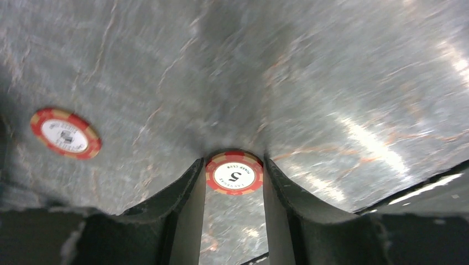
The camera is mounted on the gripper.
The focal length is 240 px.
* **L/R of the poker chip seen at column 61, row 129 w.r.t. gripper:** left
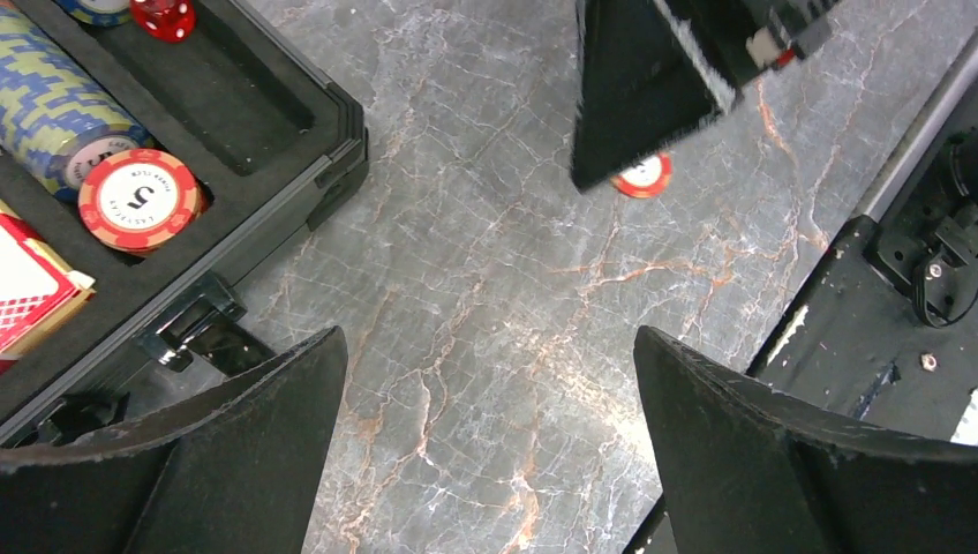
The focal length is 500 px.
* **L/R of the poker chip seen at column 141, row 196 w.r.t. gripper:** left
